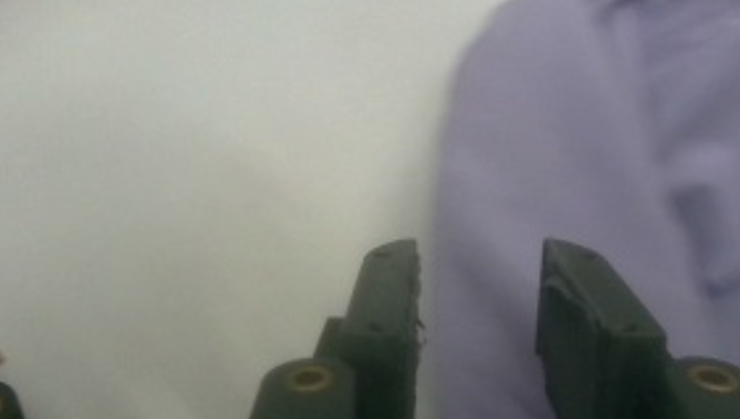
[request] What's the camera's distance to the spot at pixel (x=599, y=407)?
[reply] Its depth is about 6.9 cm.
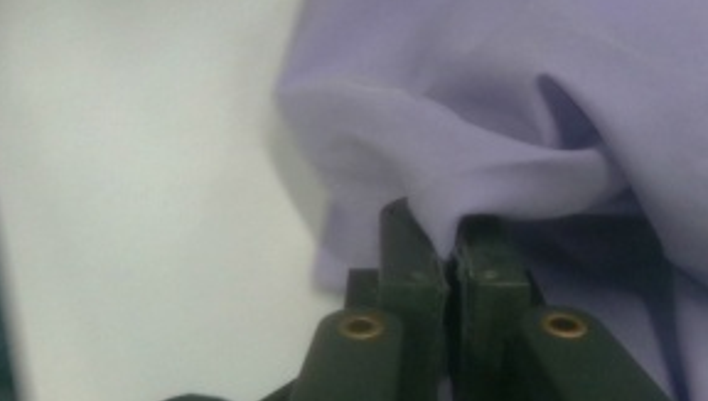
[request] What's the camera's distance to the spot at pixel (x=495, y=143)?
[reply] Its depth is about 9.2 cm.
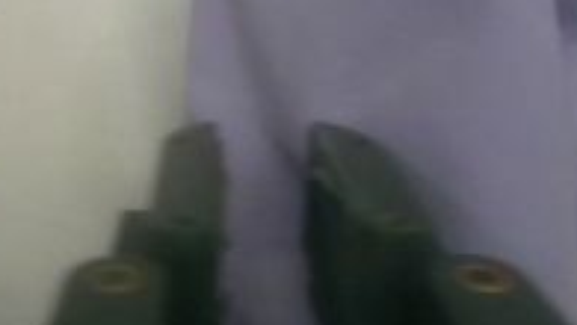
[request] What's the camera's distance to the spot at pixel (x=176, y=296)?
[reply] Its depth is about 7.3 cm.
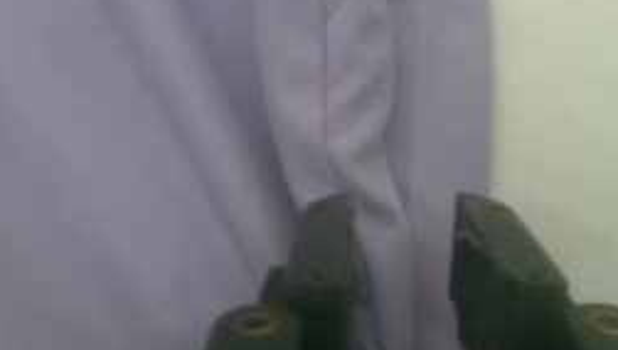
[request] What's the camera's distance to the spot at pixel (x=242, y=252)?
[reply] Its depth is about 11.0 cm.
